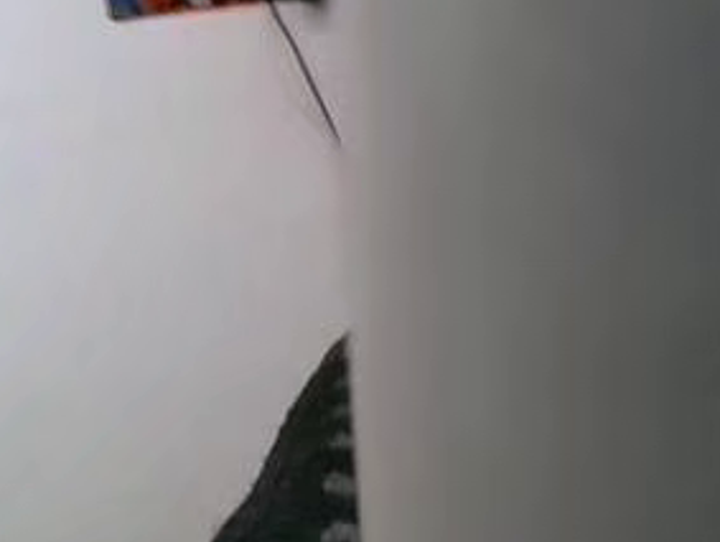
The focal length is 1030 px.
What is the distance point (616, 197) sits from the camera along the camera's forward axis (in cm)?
4.8

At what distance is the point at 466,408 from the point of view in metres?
0.055

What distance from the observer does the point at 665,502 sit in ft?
0.170

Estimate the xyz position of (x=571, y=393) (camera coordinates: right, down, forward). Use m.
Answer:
(0.011, 0.006, 0.052)

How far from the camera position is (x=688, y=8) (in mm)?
44

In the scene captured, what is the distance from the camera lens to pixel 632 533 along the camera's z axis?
53mm

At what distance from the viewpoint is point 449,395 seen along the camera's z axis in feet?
0.184

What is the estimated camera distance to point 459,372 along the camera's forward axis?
0.055m

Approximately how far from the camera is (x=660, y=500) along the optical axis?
0.052 meters

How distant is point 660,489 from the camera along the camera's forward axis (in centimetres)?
5.2

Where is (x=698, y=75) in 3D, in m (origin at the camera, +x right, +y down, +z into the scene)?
(0.015, -0.009, 0.045)

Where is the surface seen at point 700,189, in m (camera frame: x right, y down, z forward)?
(0.016, -0.004, 0.046)
